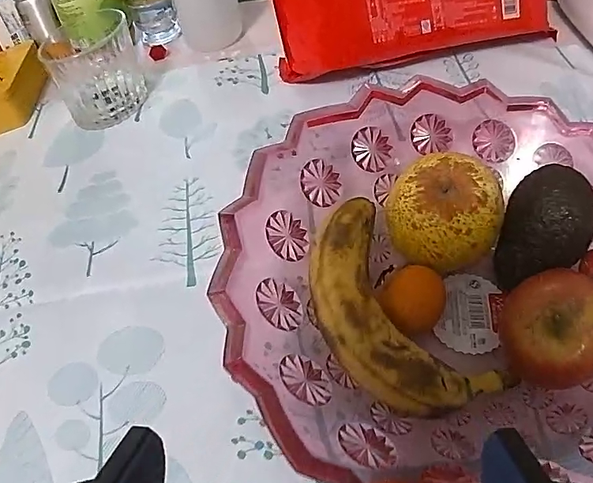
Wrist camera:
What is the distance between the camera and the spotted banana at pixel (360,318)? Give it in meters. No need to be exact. 0.23 metres.
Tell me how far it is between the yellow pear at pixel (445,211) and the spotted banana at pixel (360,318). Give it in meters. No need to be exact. 0.08 metres.
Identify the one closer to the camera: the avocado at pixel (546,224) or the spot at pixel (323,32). The avocado at pixel (546,224).
